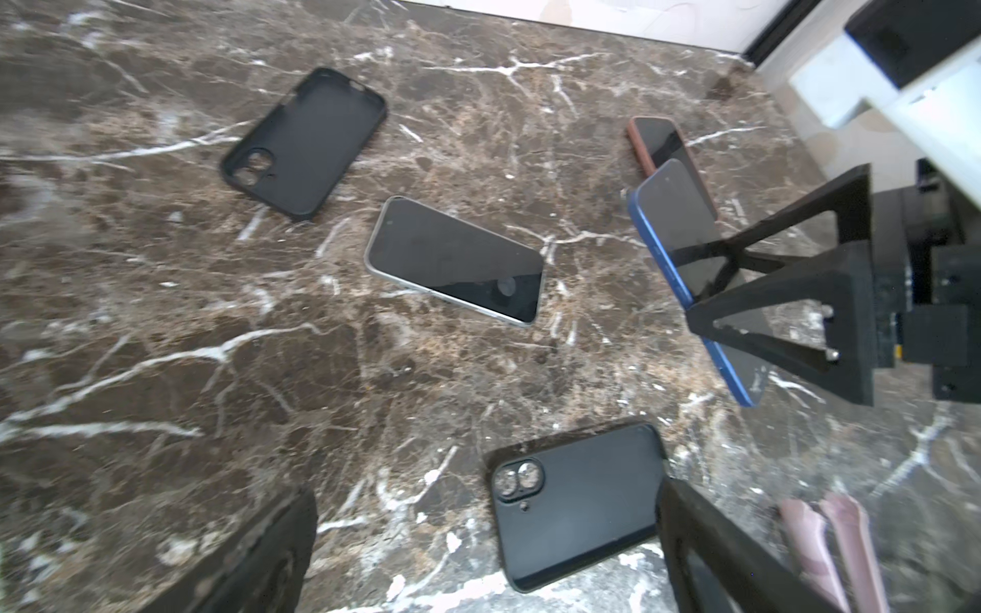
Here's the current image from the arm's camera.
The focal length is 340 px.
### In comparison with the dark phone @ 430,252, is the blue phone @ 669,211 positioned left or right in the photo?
right

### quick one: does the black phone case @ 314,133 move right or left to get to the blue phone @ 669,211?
right

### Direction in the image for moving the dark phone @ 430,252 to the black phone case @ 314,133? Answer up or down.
up

